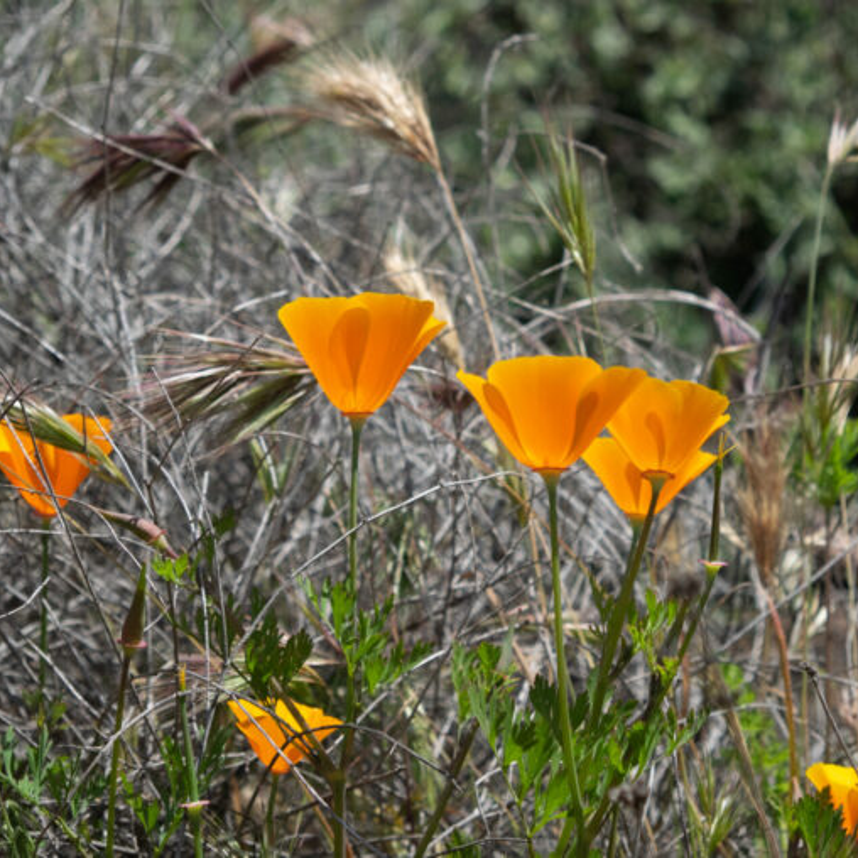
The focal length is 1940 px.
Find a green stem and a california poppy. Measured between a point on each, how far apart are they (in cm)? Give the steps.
Green stem: at (561, 662), depth ≈ 49.4 cm
California poppy: at (549, 406), depth ≈ 50.0 cm
Difference in the image plane ≈ 6.6 cm
Depth difference = 50.0 - 49.4 = 0.6 cm
Total distance = √(difference in the image plane² + depth difference²) = √(6.6² + 0.6²) = 6.6 cm
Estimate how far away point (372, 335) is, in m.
0.520
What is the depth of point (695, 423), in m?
0.506
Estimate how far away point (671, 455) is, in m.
0.511
